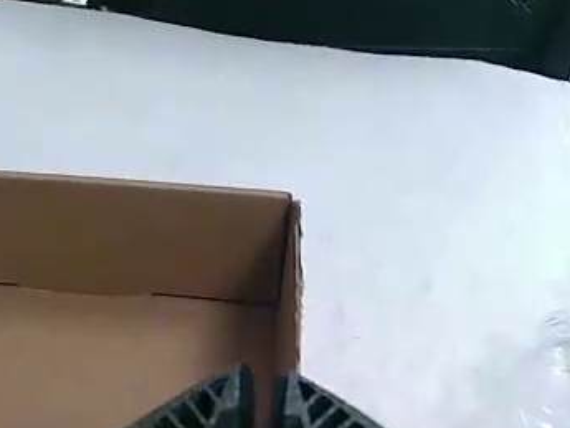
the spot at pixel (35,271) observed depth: 11.0 inches
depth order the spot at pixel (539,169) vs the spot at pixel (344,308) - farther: The spot at pixel (539,169)
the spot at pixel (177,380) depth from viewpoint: 9.7 inches
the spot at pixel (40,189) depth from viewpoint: 10.1 inches
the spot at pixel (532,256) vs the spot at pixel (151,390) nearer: The spot at pixel (151,390)
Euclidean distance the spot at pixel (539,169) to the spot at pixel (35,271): 9.9 inches
